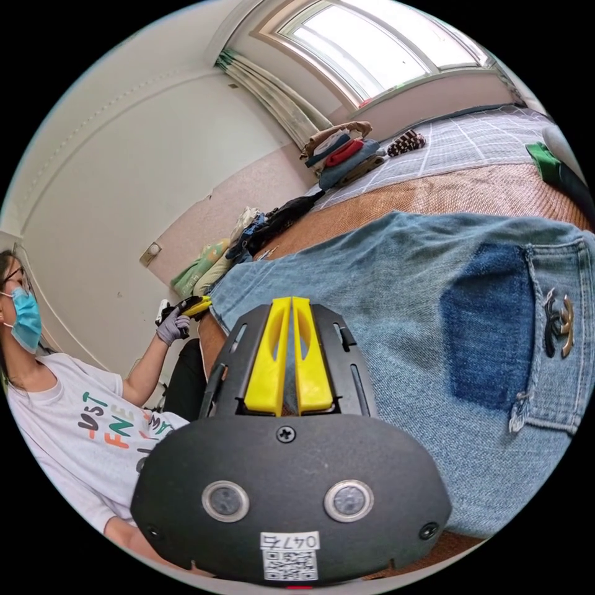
Not the pixel distance, the real one: how far is the jeans seen at (x=403, y=297) from the surface at (x=219, y=256)? A rough figure will do.
1.7 metres
What is the direct line distance between the surface at (x=271, y=238) and the surface at (x=425, y=431)? A rough figure will do.
1.3 metres
Could you estimate how far the jeans seen at (x=403, y=297) is from the camera? A rough figure will do.
0.2 metres
